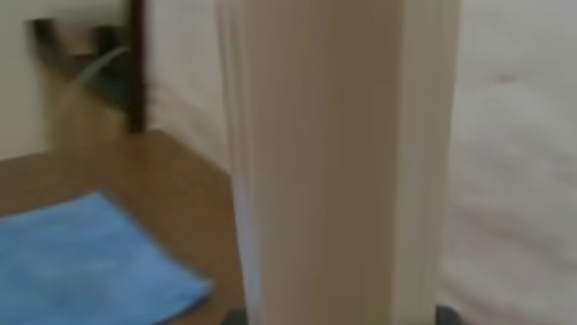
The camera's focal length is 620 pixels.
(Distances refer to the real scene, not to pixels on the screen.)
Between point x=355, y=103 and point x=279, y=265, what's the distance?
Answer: 2.0 cm.
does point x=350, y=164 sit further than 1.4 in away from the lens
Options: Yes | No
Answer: Yes
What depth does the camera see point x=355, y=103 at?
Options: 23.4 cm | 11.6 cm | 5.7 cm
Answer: 5.7 cm
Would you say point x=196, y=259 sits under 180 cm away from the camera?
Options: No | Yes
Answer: Yes
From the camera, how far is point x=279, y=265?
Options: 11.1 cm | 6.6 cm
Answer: 6.6 cm
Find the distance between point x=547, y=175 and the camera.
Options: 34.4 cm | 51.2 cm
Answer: 51.2 cm
